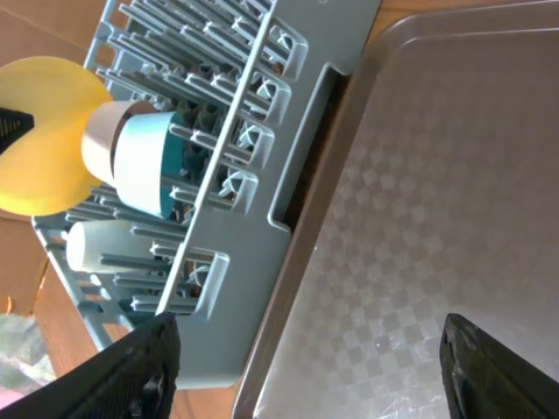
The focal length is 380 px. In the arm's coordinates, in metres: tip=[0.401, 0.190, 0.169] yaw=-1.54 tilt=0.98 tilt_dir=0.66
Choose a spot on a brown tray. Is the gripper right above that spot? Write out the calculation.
Brown tray: at (493, 210)
Spot straight below the gripper: (504, 337)
Gap right in the picture ≈ 0.003 m
Gap up in the picture ≈ 0.077 m
Picture right, in the arm's axes = (cos(yaw), sin(yaw)) = (cos(-1.54), sin(-1.54)) = (0.031, -1.000)
Picture up, in the arm's axes = (-sin(yaw), cos(yaw)) = (1.000, 0.031)
Move = gap right · picture right + gap up · picture up = 0.003 · (0.031, -1.000) + 0.077 · (1.000, 0.031) = (0.077, -0.001) m
Target = tip + move = (0.401, 0.190) + (0.077, -0.001) = (0.478, 0.189) m
Length of the move = √(0.077² + (-0.001)²) = 0.077 m
Lined up (within 0.02 m)? 0.077 ≥ 0.02, so no
